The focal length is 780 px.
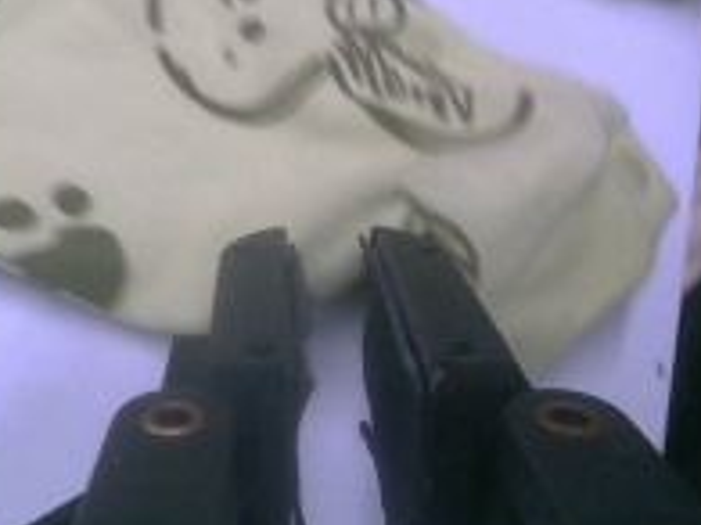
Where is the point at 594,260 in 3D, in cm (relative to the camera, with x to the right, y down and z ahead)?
(4.6, 0.0, 15.7)

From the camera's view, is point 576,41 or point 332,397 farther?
point 576,41

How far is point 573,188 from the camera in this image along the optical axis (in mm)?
150

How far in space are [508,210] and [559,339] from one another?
0.02 metres

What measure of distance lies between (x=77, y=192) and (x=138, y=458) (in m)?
0.08

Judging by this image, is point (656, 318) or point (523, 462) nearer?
point (523, 462)

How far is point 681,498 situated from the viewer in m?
0.06

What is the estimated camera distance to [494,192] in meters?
0.14

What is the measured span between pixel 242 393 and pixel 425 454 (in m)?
0.02

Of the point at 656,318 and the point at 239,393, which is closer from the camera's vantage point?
the point at 239,393

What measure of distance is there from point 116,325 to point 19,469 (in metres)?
0.03

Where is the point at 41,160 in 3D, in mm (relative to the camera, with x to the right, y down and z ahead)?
(-56, -19, 136)

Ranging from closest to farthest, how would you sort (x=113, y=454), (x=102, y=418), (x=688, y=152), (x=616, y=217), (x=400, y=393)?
(x=113, y=454)
(x=400, y=393)
(x=102, y=418)
(x=616, y=217)
(x=688, y=152)

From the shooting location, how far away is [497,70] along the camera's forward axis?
6.51 inches

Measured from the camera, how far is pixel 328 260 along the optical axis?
12.7 cm

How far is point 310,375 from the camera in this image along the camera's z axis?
12.5 cm

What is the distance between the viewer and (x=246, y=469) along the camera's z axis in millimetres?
76

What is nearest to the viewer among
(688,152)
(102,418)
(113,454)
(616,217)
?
(113,454)

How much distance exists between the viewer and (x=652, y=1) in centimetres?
21.2

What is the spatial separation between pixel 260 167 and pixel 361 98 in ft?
0.08

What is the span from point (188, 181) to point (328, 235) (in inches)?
1.21

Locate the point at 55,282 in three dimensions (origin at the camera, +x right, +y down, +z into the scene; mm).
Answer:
(-49, 3, 124)

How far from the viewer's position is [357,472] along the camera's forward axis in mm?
130
